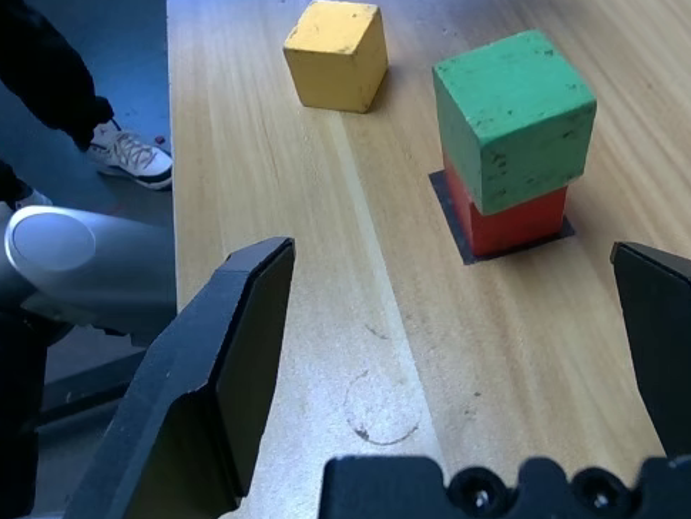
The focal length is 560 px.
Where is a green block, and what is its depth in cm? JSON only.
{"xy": [517, 119], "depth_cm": 17.3}
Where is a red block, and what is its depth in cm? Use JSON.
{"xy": [509, 221], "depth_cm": 22.5}
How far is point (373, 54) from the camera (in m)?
0.296
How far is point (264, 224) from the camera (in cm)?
26.9
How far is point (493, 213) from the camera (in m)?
0.202
